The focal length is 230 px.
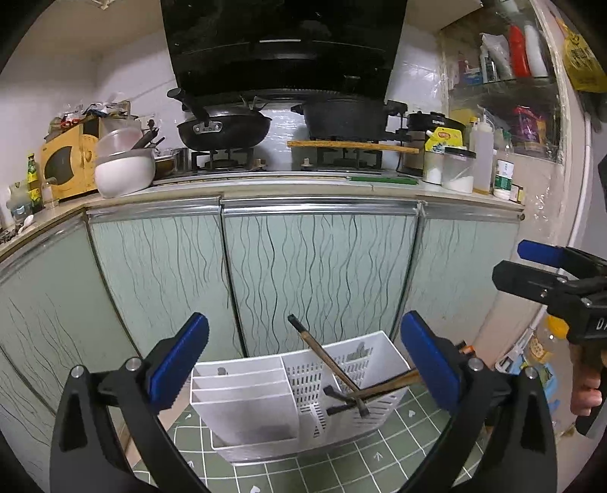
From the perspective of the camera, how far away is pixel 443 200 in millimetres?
476

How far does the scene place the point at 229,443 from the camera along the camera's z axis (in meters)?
0.20

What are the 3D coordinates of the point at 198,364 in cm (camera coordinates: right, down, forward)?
(-11.6, 12.5, 21.8)

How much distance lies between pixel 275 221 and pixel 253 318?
27.8cm

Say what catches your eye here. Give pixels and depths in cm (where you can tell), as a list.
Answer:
- green grid-patterned cloth (353, 463)
- white plastic utensil caddy (243, 410): 19.1 cm
- white bowl (123, 171): 42.5 cm
- wok (224, 129): 56.9 cm
- black pot (342, 118): 60.9 cm

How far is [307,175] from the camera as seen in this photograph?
0.54 m

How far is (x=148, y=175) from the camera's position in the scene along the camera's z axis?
1.635 ft

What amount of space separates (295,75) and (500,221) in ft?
2.95

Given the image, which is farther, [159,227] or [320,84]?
[320,84]

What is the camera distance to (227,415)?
0.19 m

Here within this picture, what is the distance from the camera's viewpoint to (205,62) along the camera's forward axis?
62.7cm

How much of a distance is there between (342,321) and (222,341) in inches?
14.12

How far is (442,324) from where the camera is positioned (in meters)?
0.64

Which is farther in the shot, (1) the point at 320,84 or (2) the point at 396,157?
(2) the point at 396,157

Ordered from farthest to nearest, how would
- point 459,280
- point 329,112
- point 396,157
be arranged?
1. point 396,157
2. point 329,112
3. point 459,280

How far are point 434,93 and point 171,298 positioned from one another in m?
1.39

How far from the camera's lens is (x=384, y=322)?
626 mm

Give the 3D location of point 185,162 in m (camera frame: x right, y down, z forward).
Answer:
(-0.488, -0.367, 0.832)
